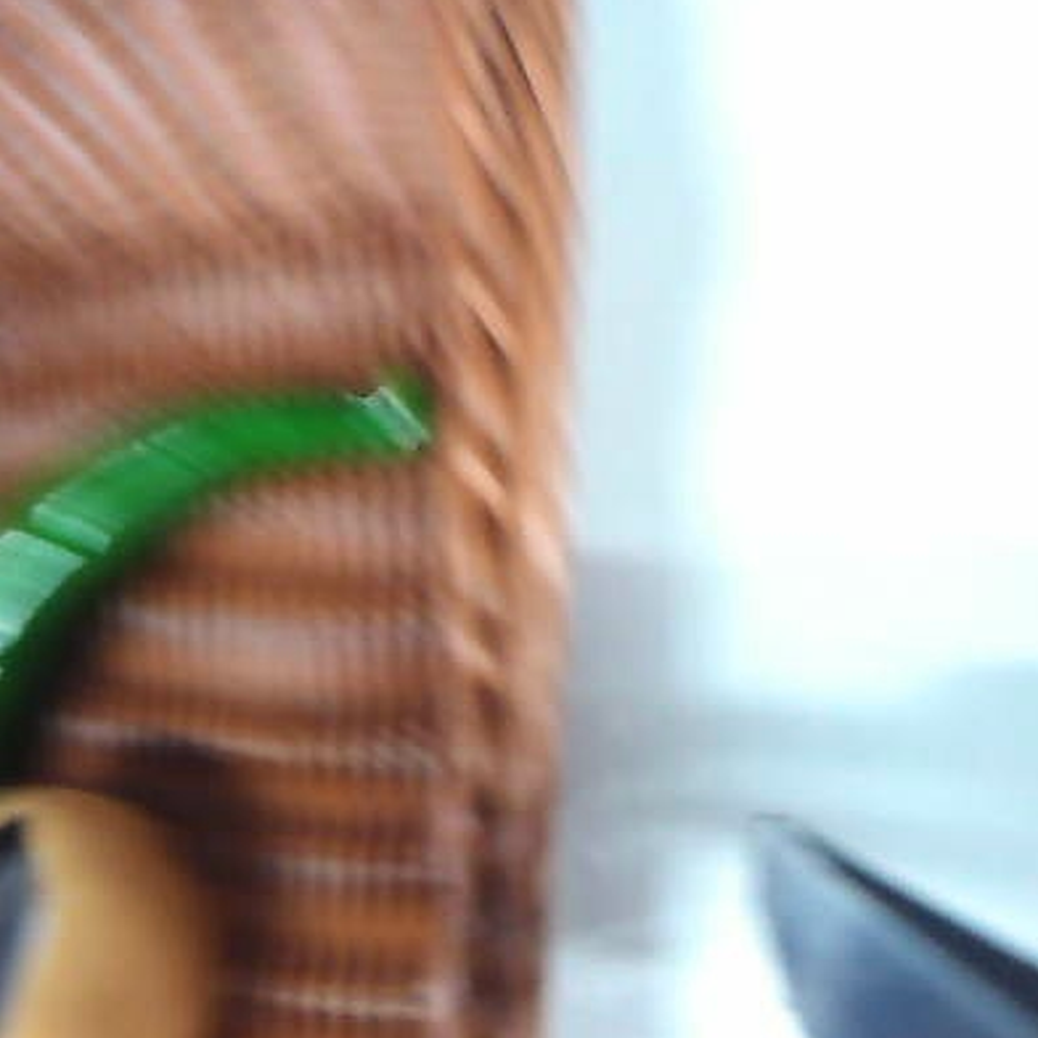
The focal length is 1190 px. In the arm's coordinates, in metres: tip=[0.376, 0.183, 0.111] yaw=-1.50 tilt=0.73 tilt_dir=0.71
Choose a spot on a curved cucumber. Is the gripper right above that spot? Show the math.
Curved cucumber: at (35, 620)
Where the gripper would land: (658, 883)
Gap right in the image ≈ -0.106 m
Gap up in the image ≈ 0.047 m
Image right, in the arm's axes = (cos(yaw), sin(yaw)) = (cos(-1.50), sin(-1.50)) = (0.071, -0.997)
Image up, in the arm's axes = (-sin(yaw), cos(yaw)) = (0.997, 0.071)
Move = gap right * image right + gap up * image up = -0.106 * (0.071, -0.997) + 0.047 * (0.997, 0.071) = (0.039, 0.109) m
Goal = tip + move = (0.376, 0.183) + (0.039, 0.109) = (0.415, 0.292) m
Distance to move = sqrt(0.039^2 + 0.109^2) = 0.116 m
Lined up (within 0.02 m)? 0.116 >= 0.02, so no
